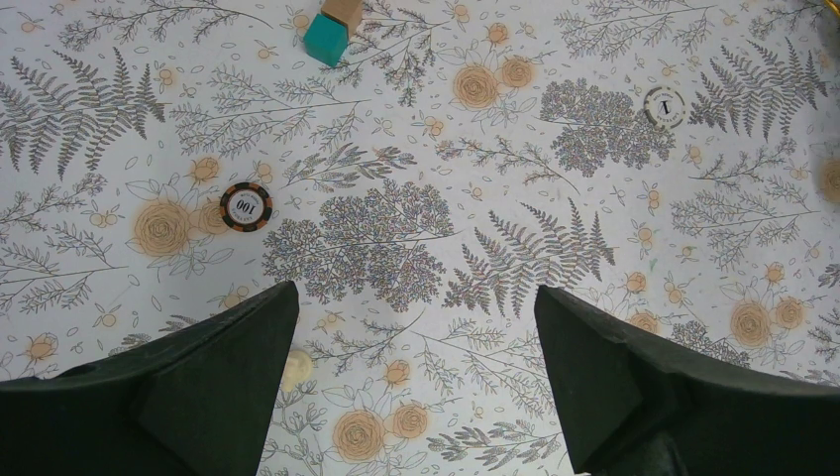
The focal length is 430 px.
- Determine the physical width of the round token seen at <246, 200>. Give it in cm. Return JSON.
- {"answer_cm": 3.9}
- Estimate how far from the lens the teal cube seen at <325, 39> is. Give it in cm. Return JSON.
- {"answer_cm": 33.1}
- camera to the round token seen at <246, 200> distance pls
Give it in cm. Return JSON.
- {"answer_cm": 33.2}
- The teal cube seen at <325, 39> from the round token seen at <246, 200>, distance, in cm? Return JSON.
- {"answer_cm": 14.1}
